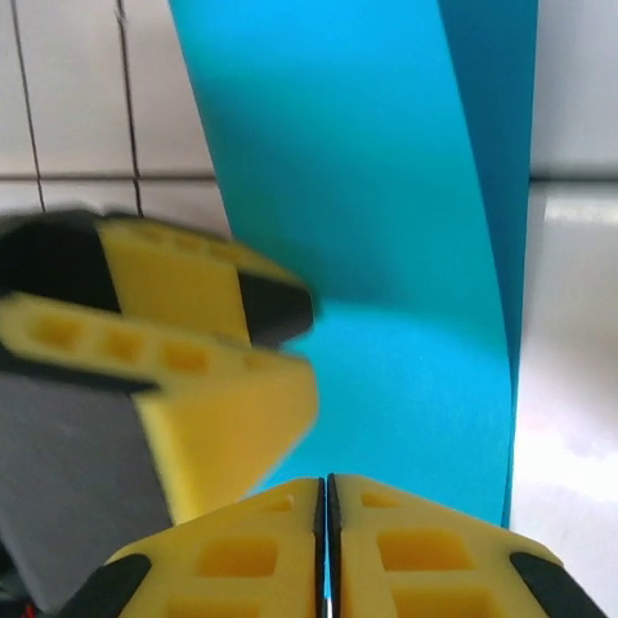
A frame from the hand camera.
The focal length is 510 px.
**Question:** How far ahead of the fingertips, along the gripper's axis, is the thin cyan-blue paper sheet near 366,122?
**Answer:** 6 centimetres

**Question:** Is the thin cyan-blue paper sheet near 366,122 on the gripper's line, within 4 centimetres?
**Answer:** No

